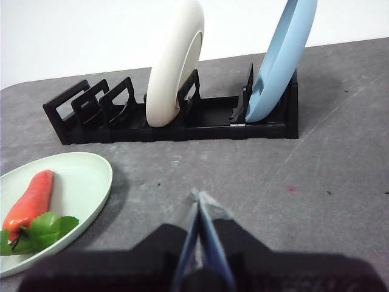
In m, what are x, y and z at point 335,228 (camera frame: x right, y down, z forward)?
(0.123, 0.075, 0.248)

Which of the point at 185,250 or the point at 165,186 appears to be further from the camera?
the point at 165,186

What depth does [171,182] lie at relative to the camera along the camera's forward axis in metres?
0.349

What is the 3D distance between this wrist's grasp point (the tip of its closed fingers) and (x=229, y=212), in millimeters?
164

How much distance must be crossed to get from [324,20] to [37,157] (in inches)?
27.19

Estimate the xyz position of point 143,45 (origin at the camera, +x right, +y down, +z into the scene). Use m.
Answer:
(-0.160, -0.287, 0.790)

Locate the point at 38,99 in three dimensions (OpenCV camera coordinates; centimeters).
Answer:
(-44.5, -12.8, 76.0)

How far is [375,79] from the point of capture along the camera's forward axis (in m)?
0.479

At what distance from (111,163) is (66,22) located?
1.977 feet

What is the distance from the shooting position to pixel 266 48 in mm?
729

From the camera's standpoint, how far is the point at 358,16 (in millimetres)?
644

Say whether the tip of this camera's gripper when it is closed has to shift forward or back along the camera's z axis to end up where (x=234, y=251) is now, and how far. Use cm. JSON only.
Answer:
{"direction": "back", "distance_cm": 5.5}

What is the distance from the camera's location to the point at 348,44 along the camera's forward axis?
659 millimetres

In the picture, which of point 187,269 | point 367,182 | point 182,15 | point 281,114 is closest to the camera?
point 187,269

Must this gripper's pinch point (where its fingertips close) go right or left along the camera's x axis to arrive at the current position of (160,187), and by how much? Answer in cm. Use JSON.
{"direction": "left", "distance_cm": 4.8}

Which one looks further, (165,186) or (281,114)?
(281,114)

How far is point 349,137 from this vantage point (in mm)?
355

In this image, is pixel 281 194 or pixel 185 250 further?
pixel 281 194

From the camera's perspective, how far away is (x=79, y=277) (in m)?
0.052

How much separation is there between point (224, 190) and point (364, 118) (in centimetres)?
23.2

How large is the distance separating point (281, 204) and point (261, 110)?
124mm

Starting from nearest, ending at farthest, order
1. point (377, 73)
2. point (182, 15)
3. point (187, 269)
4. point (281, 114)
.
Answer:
point (187, 269) → point (182, 15) → point (281, 114) → point (377, 73)

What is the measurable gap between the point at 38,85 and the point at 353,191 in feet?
3.094

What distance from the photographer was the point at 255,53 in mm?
740

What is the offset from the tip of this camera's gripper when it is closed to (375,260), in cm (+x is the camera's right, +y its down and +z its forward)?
(14.0, 6.5, 8.3)

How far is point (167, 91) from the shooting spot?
0.358 metres

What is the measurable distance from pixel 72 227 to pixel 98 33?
67.8cm
